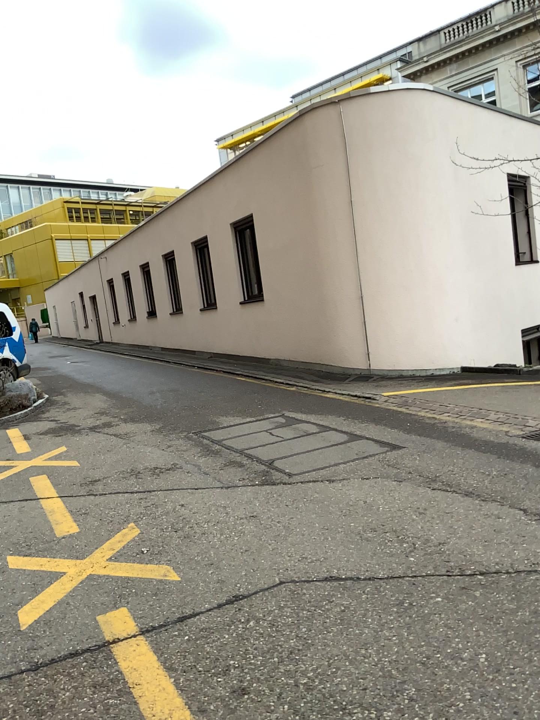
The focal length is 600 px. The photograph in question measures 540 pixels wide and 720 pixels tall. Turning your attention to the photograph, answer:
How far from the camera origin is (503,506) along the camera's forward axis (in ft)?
12.1

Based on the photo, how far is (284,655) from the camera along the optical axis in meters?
2.40

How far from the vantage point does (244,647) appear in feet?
8.13

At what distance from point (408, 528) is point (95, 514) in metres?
2.14

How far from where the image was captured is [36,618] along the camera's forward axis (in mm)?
2832

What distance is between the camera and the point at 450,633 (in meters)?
2.45

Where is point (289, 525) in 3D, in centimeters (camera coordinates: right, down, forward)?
(13, 108, 372)

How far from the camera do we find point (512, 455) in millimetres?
4633

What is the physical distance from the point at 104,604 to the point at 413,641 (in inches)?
59.2

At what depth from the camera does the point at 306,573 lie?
3.07 metres

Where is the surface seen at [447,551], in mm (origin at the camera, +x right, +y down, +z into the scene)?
(951, 1061, 3180)

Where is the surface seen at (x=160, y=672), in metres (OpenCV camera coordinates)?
(-0.43, 1.26, 2.35)

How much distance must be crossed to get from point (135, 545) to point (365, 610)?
152cm

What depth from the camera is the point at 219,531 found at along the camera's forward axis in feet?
12.2

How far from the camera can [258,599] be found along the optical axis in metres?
2.85
